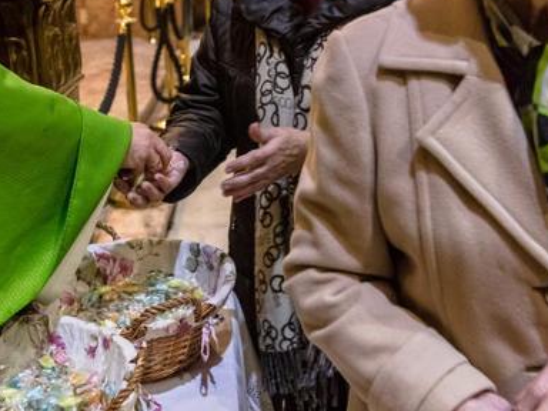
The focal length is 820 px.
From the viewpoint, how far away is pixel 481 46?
1179 millimetres

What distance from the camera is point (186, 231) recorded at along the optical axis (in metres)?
4.95

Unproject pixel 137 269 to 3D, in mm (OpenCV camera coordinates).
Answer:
(-329, 153, 1963)

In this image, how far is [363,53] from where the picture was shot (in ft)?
3.95

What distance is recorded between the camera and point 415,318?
1226 millimetres

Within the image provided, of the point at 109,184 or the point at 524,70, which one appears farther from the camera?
the point at 109,184

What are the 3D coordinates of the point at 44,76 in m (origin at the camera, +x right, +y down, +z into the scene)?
(-0.81, -0.46, 2.81)

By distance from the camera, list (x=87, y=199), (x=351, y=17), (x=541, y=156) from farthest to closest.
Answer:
(x=351, y=17)
(x=87, y=199)
(x=541, y=156)

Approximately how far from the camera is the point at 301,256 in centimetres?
127

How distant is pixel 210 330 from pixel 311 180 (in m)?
0.54

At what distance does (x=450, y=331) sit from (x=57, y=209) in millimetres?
685

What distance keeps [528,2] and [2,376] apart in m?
1.02

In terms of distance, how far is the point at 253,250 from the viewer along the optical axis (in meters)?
1.98

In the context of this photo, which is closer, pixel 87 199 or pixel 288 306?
pixel 87 199

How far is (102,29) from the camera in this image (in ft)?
32.8

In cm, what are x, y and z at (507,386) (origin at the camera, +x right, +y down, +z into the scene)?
(32, 25, 121)

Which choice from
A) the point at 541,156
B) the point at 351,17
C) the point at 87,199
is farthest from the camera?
the point at 351,17

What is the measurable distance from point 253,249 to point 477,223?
0.90 m

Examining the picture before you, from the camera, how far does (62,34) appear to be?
3.05m

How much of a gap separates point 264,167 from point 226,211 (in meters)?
3.64

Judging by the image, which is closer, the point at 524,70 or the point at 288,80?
the point at 524,70

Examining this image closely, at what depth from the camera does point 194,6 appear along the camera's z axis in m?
9.82

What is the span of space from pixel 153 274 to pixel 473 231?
0.99m
